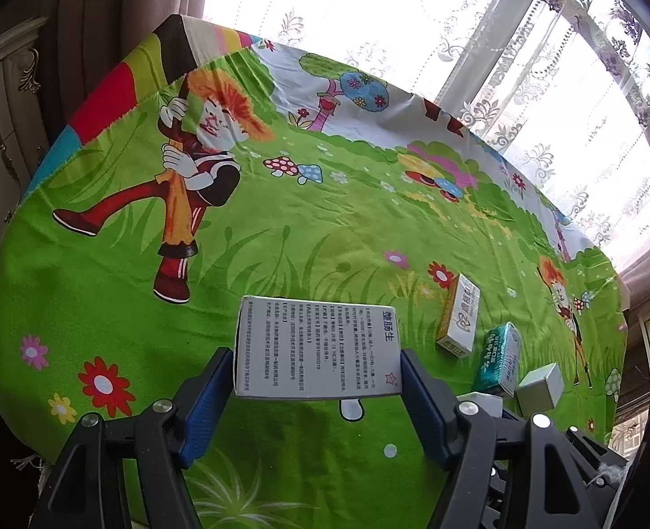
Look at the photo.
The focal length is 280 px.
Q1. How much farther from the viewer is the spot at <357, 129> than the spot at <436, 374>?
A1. 20.1 centimeters

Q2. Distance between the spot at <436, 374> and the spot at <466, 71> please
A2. 61.1 centimeters

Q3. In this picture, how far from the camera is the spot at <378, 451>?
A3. 14.4 centimeters

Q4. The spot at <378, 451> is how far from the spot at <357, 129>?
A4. 41.2 centimeters

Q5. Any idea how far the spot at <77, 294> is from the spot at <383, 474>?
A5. 21.9 centimeters

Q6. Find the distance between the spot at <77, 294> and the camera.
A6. 11.1 centimeters

